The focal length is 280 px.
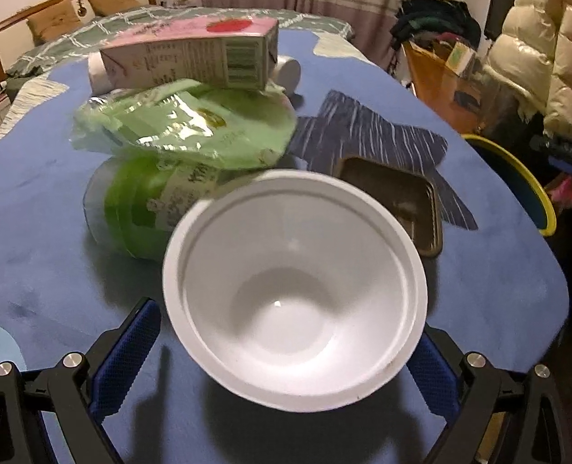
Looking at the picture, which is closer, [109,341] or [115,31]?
[109,341]

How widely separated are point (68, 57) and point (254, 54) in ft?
5.585

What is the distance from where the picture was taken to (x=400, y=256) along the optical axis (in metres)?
0.103

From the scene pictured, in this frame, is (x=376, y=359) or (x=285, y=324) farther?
(x=285, y=324)

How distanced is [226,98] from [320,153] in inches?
3.78

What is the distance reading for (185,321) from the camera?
7.7 centimetres

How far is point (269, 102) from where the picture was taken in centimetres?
16.2

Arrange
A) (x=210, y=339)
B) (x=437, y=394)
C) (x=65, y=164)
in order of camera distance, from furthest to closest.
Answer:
(x=65, y=164), (x=210, y=339), (x=437, y=394)

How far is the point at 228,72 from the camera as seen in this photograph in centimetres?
14.8

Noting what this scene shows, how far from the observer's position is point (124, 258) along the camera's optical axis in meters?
0.141

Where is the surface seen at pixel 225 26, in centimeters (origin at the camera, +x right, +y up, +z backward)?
(-3.6, 12.7, -13.6)

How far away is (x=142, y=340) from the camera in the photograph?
0.292ft

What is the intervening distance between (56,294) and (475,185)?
34.6cm

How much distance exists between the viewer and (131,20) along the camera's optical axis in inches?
58.85

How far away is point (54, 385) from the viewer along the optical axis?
1.86 inches

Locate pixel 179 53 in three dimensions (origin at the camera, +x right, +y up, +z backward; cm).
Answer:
(-6.4, 11.0, -13.7)

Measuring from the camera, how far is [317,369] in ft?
0.325

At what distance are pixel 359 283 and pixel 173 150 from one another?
9.3 cm

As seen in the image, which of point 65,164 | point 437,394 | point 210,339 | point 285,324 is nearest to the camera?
point 437,394

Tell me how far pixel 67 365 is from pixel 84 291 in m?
0.084

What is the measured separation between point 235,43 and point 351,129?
0.482ft

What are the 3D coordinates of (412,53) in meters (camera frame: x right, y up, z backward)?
(0.801, 1.082, -1.336)

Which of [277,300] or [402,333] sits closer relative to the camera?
[402,333]
